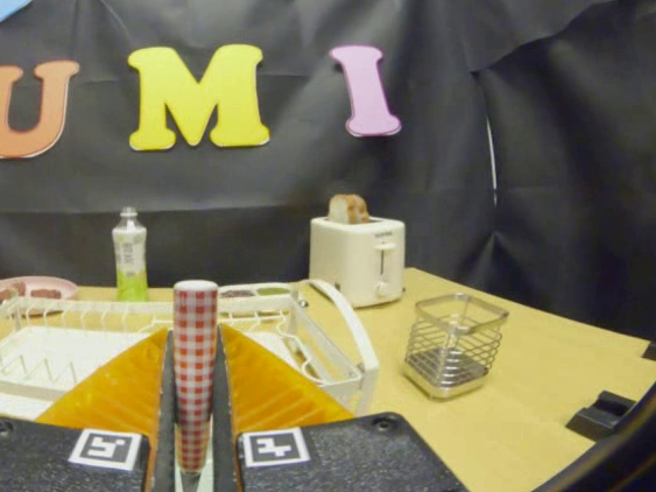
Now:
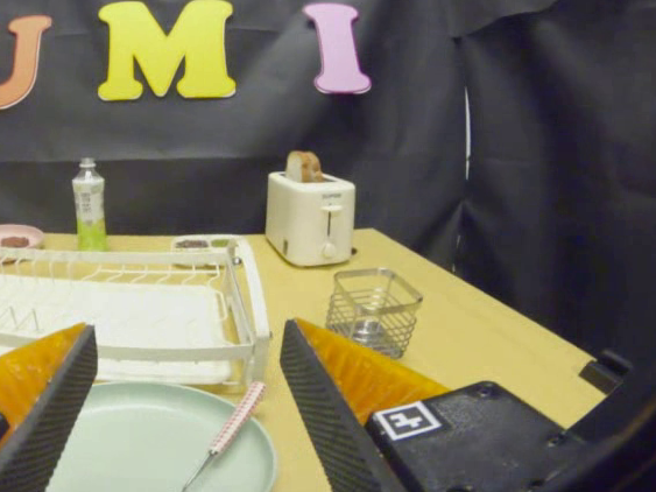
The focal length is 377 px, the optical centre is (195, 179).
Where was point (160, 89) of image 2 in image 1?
[193, 138]
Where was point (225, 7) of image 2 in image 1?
[255, 53]
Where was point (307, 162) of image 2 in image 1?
[352, 204]
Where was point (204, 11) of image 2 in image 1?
[234, 57]
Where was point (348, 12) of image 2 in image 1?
[373, 53]
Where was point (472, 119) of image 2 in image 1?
[496, 151]
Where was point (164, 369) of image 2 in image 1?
hidden
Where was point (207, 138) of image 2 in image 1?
[243, 186]
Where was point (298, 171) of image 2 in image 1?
[344, 214]
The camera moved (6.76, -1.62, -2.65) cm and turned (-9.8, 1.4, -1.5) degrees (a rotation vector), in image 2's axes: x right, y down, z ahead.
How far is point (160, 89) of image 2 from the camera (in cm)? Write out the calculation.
In image 1: (193, 138)
Lens distortion: too large to triangulate
Depth by eye ≈ 89.3 cm
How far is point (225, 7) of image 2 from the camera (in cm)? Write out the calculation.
In image 1: (255, 53)
Lens distortion: too large to triangulate
Depth by eye ≈ 88.9 cm
